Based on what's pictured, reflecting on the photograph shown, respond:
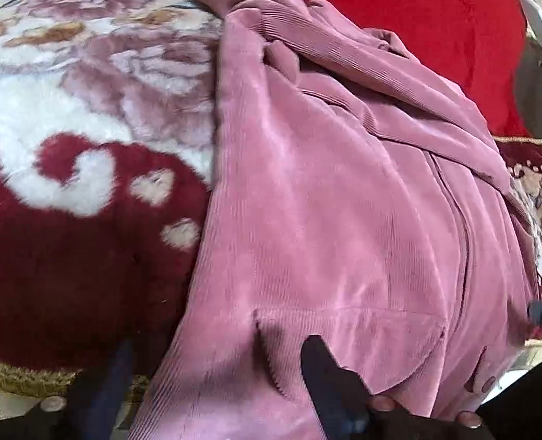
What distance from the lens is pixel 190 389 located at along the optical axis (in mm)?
120

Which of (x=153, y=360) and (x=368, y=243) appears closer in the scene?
(x=153, y=360)

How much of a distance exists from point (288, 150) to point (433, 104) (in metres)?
0.189

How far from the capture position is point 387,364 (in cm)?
16.8

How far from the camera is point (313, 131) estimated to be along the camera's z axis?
0.202 metres

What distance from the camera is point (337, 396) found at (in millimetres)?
79

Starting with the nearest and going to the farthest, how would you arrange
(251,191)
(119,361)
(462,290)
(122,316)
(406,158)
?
(119,361)
(122,316)
(251,191)
(462,290)
(406,158)

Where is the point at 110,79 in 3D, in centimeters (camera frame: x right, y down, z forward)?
(-10.1, -9.7, 17.8)

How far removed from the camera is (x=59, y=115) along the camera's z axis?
5.67 inches

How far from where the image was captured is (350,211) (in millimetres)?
188

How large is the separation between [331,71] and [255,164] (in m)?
0.131

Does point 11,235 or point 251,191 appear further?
point 251,191

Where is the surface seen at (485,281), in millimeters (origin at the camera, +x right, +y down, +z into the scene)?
(203, 49, 245)

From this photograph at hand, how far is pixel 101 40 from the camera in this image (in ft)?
0.677

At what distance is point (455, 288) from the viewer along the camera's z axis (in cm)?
21.9

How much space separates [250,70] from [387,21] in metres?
0.491

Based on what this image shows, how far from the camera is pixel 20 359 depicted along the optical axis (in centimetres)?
9.1

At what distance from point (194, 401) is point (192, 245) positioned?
71mm

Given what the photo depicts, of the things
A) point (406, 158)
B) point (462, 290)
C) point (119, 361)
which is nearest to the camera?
point (119, 361)

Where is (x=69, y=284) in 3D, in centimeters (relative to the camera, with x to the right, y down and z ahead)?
(-8.3, 2.5, 11.1)

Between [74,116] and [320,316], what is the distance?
171 millimetres

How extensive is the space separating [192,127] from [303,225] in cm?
8.5

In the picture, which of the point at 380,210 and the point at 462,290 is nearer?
the point at 380,210
